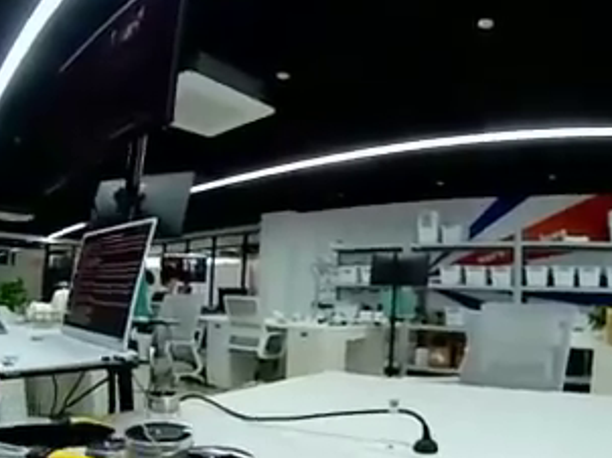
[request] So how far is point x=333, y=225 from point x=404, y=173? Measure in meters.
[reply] About 1.25 m.
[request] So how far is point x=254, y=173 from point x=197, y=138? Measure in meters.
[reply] About 0.80 m.
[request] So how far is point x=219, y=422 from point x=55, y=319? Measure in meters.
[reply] About 2.13 m.
